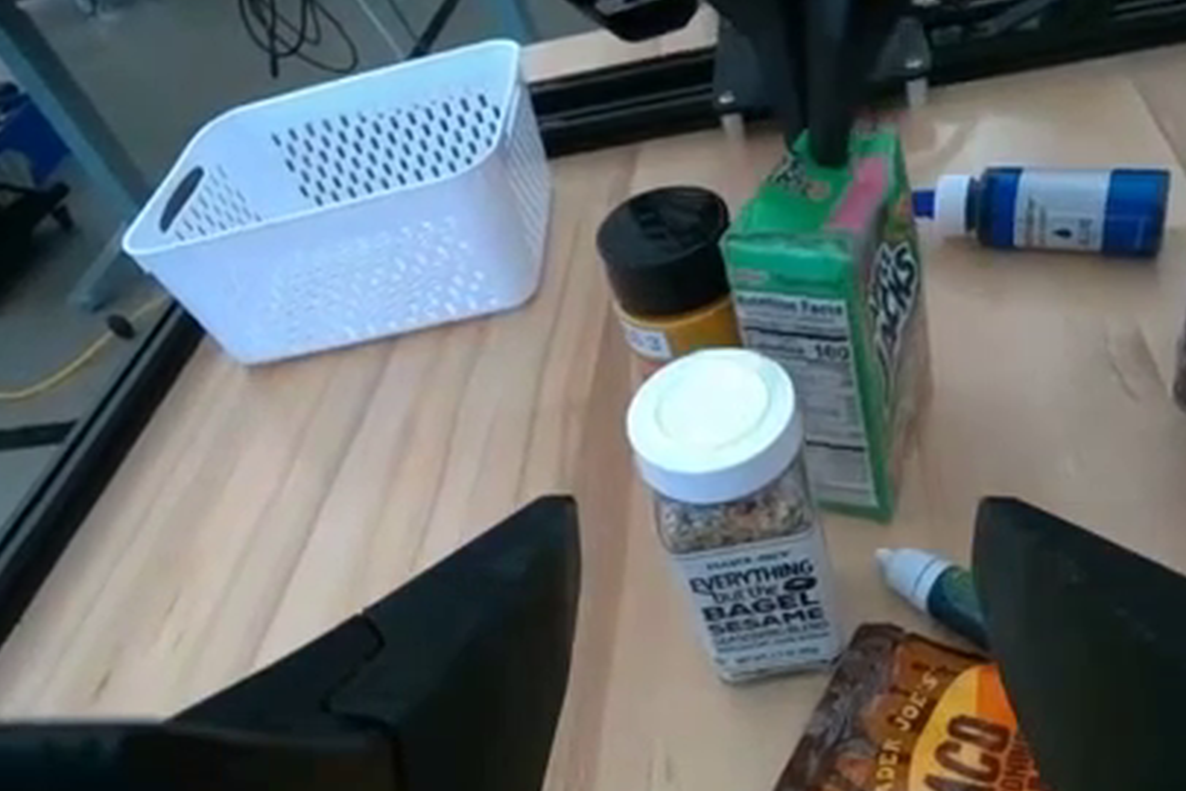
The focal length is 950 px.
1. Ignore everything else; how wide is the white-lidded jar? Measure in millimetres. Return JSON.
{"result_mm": 41}
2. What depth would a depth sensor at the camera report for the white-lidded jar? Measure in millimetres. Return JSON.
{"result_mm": 242}
